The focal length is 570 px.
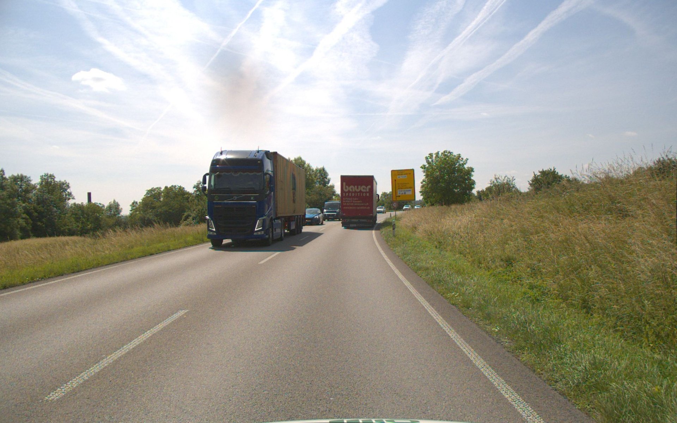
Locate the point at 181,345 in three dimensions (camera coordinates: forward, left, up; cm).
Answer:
(634, 181, -147)

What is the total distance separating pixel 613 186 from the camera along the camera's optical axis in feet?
44.1

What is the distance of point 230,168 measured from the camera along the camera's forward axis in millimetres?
23875

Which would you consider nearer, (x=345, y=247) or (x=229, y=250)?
(x=229, y=250)

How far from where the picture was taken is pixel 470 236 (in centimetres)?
1825

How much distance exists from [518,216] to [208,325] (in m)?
9.80

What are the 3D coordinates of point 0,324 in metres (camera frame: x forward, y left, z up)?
(7.57, 4.57, -1.47)

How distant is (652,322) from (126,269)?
486 inches

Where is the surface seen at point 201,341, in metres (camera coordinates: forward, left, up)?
(6.61, 1.66, -1.48)

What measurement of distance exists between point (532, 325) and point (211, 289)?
614 cm

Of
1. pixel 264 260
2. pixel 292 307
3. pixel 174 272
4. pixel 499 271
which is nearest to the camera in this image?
pixel 292 307

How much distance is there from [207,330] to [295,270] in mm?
7169

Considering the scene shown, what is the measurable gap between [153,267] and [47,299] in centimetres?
556

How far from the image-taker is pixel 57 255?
56.3 ft

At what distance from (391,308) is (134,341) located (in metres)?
3.89

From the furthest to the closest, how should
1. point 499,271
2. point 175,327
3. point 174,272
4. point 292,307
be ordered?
point 174,272 → point 499,271 → point 292,307 → point 175,327

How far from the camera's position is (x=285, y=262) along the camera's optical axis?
16501 millimetres

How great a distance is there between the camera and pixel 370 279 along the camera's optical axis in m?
12.4

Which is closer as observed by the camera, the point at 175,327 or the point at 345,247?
the point at 175,327

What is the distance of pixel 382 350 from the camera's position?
611 centimetres

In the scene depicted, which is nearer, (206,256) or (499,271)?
(499,271)

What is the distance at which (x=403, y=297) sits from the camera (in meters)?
10.0

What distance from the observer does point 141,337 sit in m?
6.81
